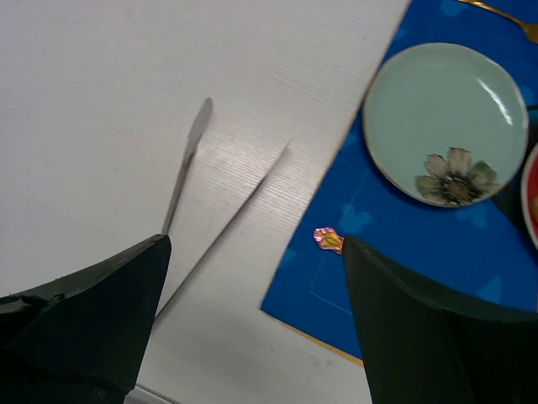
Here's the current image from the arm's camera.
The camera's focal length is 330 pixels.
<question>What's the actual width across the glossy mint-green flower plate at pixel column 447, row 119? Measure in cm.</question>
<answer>It measures about 19.7 centimetres.</answer>
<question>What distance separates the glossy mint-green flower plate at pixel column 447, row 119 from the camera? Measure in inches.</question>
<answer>The depth is 15.6 inches.</answer>
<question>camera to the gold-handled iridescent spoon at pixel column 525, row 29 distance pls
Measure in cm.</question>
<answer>It's 41.9 centimetres away.</answer>
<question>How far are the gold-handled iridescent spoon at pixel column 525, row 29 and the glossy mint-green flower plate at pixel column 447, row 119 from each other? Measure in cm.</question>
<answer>Looks like 16.8 centimetres.</answer>
